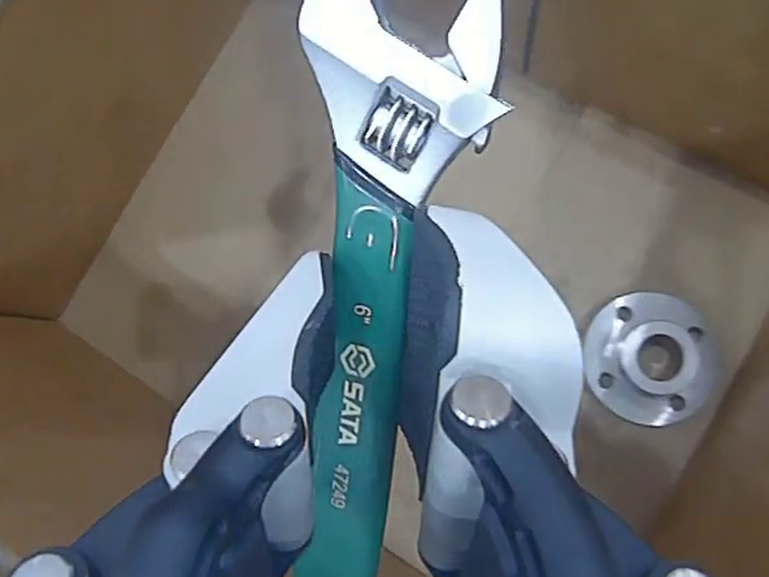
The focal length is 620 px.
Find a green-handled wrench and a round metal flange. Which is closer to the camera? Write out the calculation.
Green-handled wrench: pixel (402, 108), depth ≈ 11.4 cm
Round metal flange: pixel (650, 351), depth ≈ 26.1 cm
Compare the depths: 11.4 < 26.1
Answer: green-handled wrench
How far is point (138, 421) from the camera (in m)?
0.269
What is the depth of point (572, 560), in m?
0.069
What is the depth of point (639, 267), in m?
0.273
